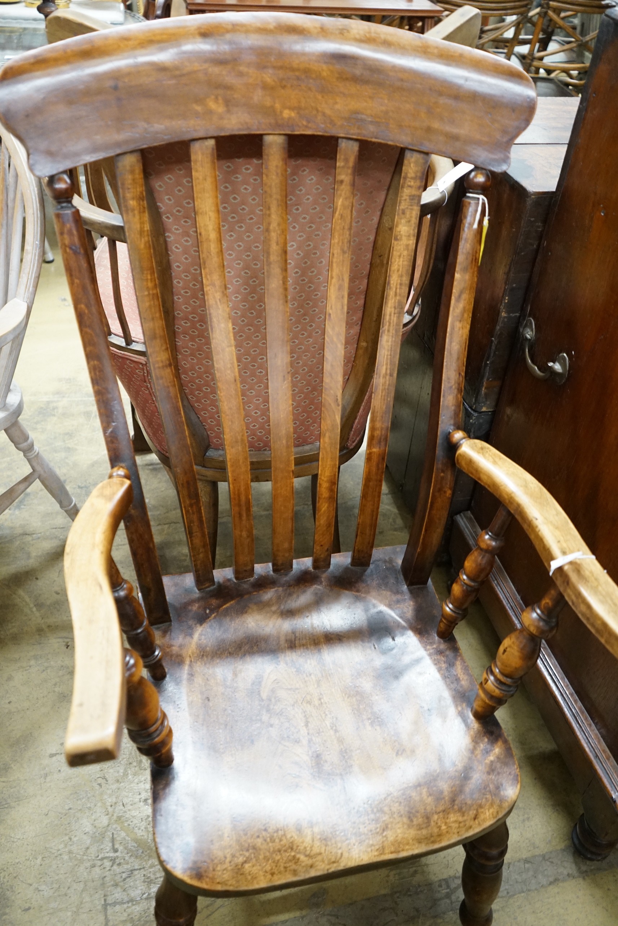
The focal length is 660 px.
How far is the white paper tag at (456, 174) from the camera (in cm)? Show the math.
Edges: (438, 189), (472, 164)
True size ~ 4.9 cm
Size in pixels = sqrt((472 - 438)**2 + (189 - 164)**2) = 42 px
Depth = focal length * true size / size in pixels = 660 * 4.9 / 42 = 77.0 cm
